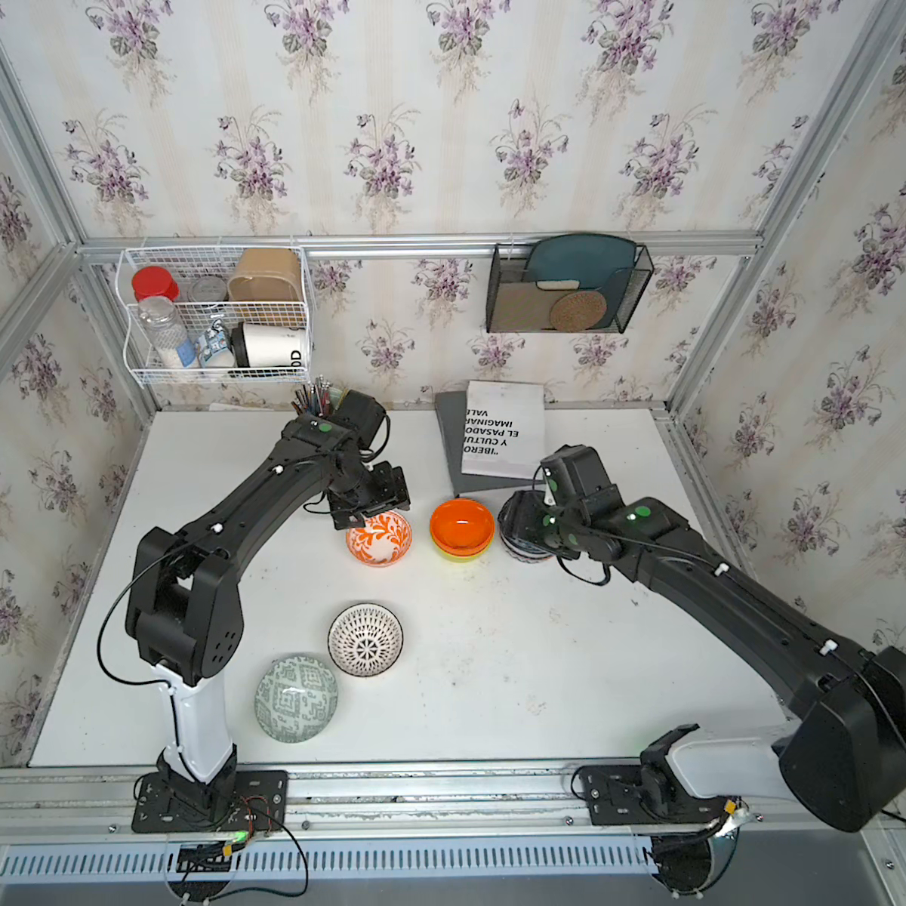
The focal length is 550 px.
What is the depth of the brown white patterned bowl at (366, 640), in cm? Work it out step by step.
Edge pixels: (339, 666), (392, 613)
True size ≈ 11.4 cm
Size in the image = √((392 − 339)² + (666 − 613)²) = 75 px
Depth = focal length × true size ÷ size in the image = 550 × 11.4 ÷ 75 = 83.6 cm
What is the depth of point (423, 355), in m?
1.182
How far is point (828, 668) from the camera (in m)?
0.427
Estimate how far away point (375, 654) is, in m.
0.862
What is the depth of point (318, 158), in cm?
89.1
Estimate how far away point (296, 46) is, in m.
0.774
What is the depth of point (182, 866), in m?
0.727
